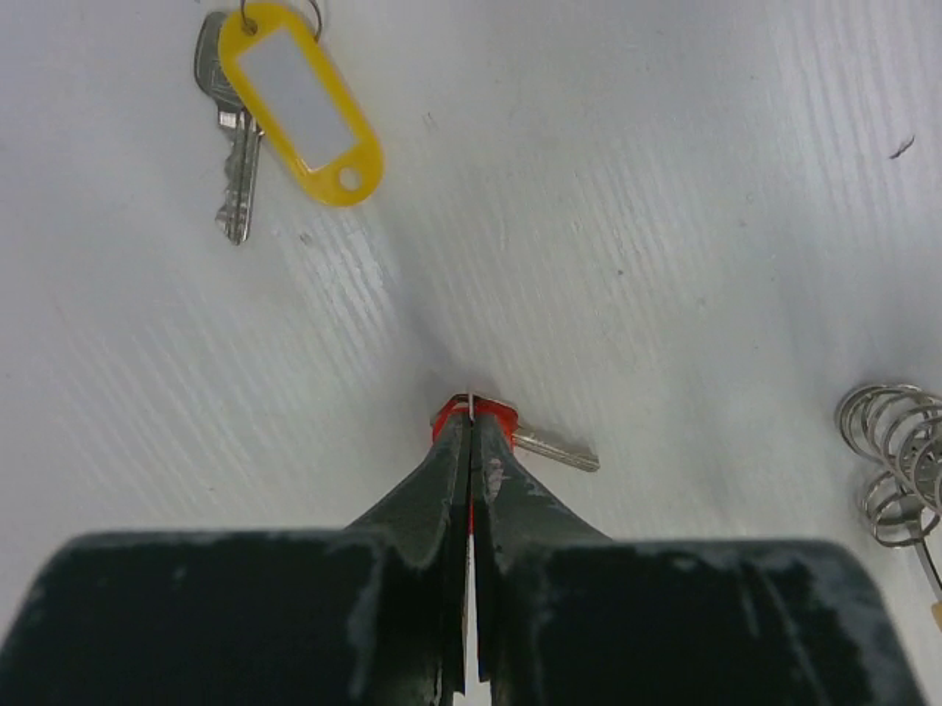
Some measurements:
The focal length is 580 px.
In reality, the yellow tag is 2.2 centimetres wide.
